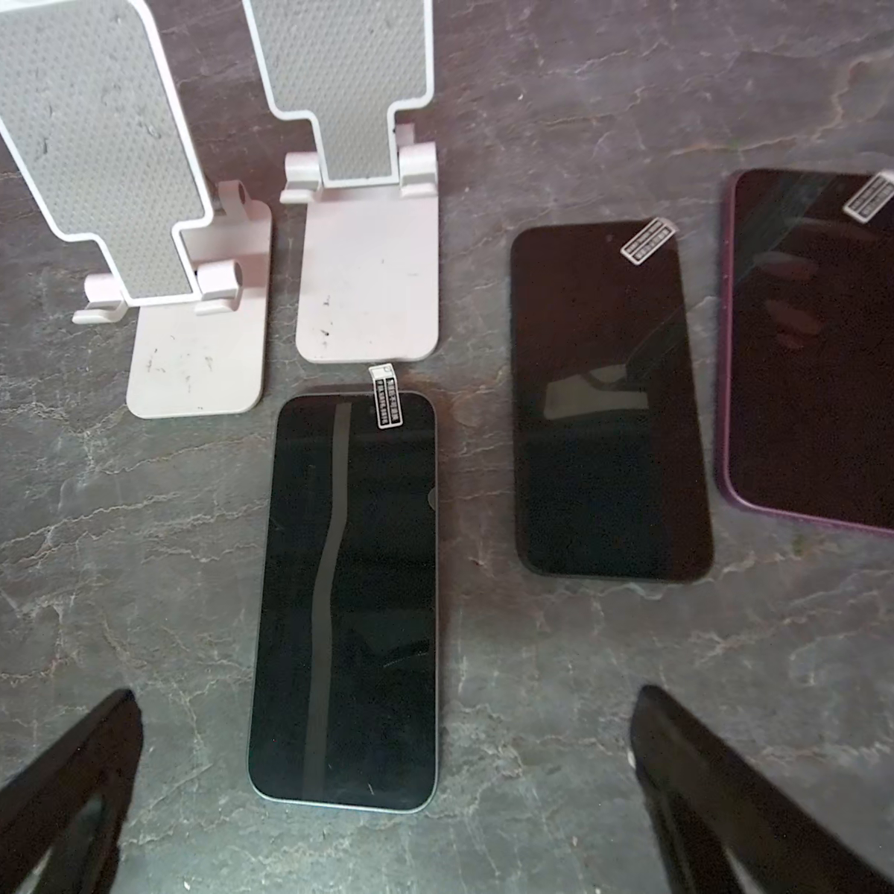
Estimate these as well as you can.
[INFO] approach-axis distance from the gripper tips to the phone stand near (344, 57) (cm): 16.1
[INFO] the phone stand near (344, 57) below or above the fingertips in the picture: above
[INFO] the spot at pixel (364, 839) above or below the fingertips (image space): below
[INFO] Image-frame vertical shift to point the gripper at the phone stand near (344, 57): up
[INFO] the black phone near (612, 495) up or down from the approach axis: down
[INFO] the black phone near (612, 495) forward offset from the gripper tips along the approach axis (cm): 10.3
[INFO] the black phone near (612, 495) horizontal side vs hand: right
